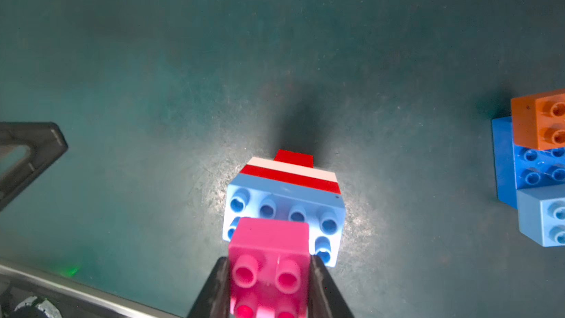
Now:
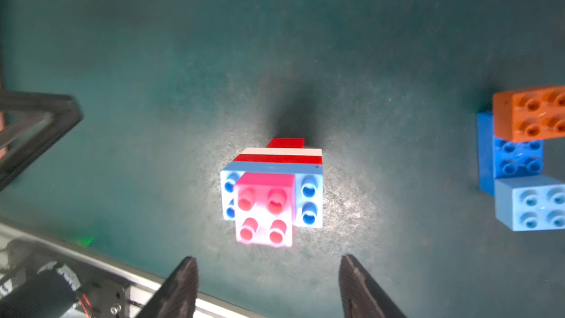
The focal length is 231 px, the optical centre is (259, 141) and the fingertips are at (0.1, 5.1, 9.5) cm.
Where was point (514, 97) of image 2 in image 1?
[537, 102]
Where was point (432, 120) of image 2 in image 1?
[444, 128]
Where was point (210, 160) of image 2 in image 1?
[207, 178]
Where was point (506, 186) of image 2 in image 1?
[531, 197]
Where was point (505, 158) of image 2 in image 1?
[526, 167]
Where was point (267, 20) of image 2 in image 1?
[265, 28]
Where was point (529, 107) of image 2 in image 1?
[554, 112]
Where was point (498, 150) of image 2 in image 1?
[518, 158]
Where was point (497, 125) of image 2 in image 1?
[517, 132]
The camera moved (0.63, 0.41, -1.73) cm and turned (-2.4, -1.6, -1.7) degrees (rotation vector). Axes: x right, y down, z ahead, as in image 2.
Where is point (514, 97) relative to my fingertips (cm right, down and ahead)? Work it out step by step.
In image 1: (537, 102)
Lens distortion: small
Corrected for the turn = (537, 102) rotated by (2.4, 1.6, 1.7) degrees = (557, 99)
Parallax in x = 557 − 514 = 43 px
Pixels from centre = 557 − 259 = 298 px
Depth = (focal length × move right − pixels from centre × move ahead) ÷ parallax = (231 × 0.63 − 298 × (-1.73)) ÷ 43 = (145.53 − (-515.54)) ÷ 43 = 661.07 ÷ 43 = 15.4 cm
Right of the camera ≈ 17.1 cm
Down from the camera ≈ -2.8 cm
Offset = (right, down, depth) − fingertips = (17.1, -2.8, 15.4) − (0.1, 5.1, 9.5) = (17.0, -7.9, 5.9) cm
Would the fingertips close on that exact spot? no
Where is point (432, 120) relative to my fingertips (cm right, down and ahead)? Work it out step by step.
In image 1: (444, 128)
Lens distortion: small
Corrected for the turn = (444, 128) rotated by (2.4, 1.6, 1.7) degrees = (456, 124)
Parallax in x = 456 − 432 = 24 px
Pixels from centre = 456 − 259 = 197 px
Depth = (focal length × move right − pixels from centre × move ahead) ÷ parallax = (231 × 0.63 − 197 × (-1.73)) ÷ 24 = (145.53 − (-340.81)) ÷ 24 = 486.34 ÷ 24 = 20.3 cm
Right of the camera = (x − centre x) × depth ÷ focal length = (432 − 259) × 20.3 ÷ 231 = 15.2 cm
Down from the camera = (y − centre y) × depth ÷ focal length = (120 − 141) × 20.3 ÷ 231 = -1.8 cm
Offset = (right, down, depth) − fingertips = (15.2, -1.8, 20.3) − (0.1, 5.1, 9.5) = (15.1, -6.9, 10.8) cm
Would the fingertips close on that exact spot? no
